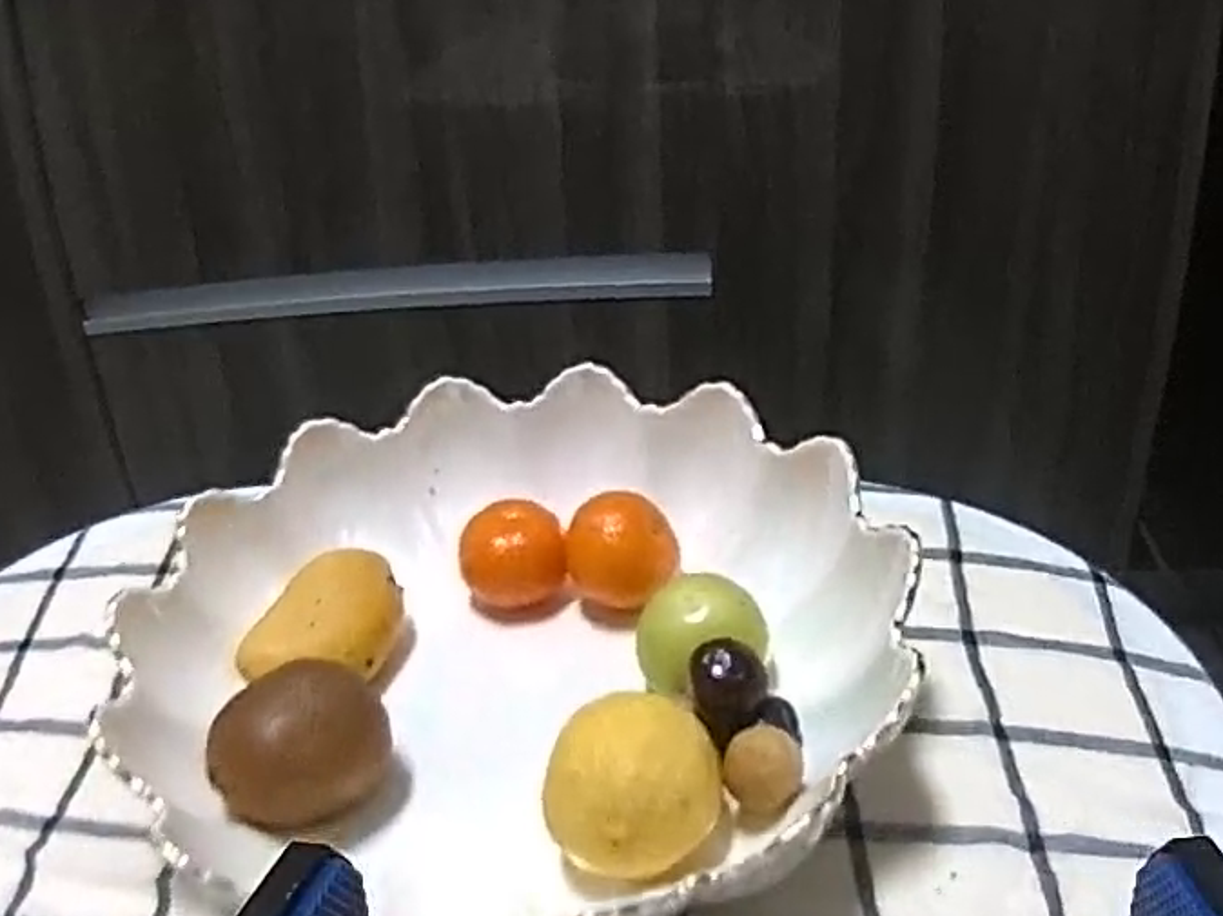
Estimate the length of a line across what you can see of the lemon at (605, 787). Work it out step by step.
Actual size: about 5.3 cm
Edge pixels: (543, 787), (721, 787)
Size in the image = 721 - 543 = 178 px
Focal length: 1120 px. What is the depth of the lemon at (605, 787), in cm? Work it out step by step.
Depth = focal length * actual size / size in the image = 1120 * 5.3 / 178 = 33.3 cm
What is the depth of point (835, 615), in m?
0.409
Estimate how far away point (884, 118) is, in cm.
84.1
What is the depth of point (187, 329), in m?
0.918
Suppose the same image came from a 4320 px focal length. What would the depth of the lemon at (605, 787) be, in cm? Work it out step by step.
Depth = focal length * actual size / size in the image = 4320 * 5.3 / 178 = 128.6 cm
